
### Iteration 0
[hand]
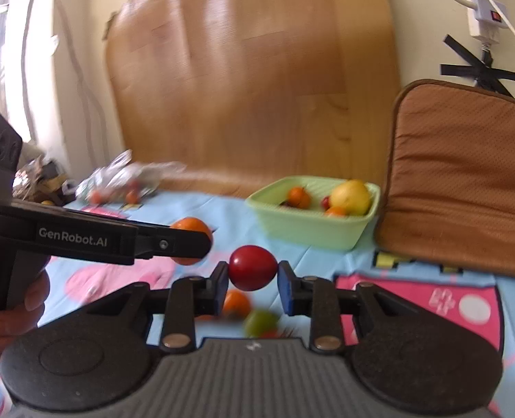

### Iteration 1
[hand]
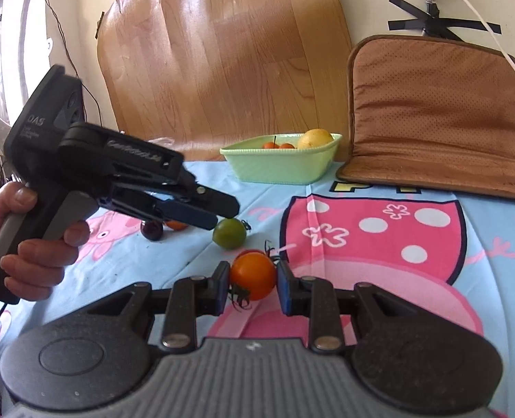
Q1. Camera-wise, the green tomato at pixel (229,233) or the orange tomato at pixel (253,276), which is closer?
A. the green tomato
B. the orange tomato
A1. B.

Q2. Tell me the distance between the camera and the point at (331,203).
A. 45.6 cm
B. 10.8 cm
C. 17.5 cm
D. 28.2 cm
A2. D.

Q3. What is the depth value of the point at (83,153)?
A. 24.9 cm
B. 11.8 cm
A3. B.

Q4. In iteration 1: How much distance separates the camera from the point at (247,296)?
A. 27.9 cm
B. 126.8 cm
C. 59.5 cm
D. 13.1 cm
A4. D.

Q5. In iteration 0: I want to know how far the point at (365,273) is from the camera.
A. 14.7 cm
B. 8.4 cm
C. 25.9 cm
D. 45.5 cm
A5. C.

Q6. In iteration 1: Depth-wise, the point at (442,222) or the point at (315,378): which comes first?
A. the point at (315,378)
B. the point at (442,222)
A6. A.

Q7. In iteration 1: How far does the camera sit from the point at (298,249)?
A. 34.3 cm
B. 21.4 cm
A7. B.

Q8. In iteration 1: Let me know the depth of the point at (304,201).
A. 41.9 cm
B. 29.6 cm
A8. B.

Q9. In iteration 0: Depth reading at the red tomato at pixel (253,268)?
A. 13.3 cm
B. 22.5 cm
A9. A.

